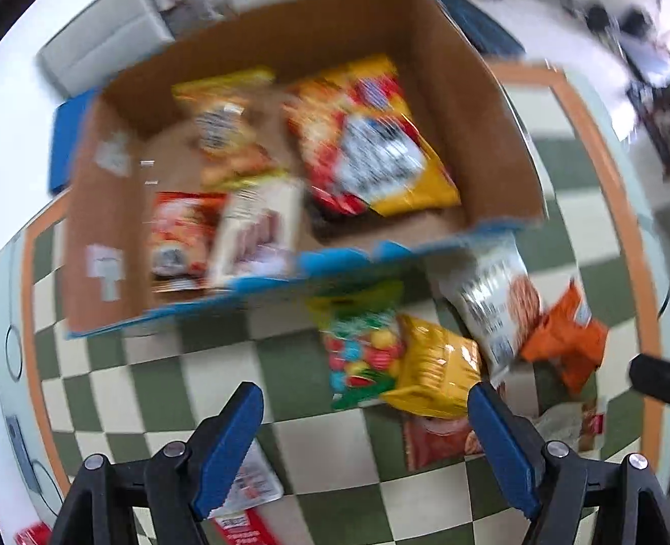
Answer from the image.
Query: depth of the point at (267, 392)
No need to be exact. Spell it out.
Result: Twenty-four centimetres.
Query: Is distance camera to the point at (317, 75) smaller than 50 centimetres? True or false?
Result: True.
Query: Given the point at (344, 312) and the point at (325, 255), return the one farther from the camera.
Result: The point at (344, 312).
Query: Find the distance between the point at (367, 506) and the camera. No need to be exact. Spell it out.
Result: Twenty-one centimetres.
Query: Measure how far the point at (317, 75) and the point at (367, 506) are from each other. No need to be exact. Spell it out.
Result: Forty-one centimetres.
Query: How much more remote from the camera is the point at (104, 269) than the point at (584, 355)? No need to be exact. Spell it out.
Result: Three centimetres.
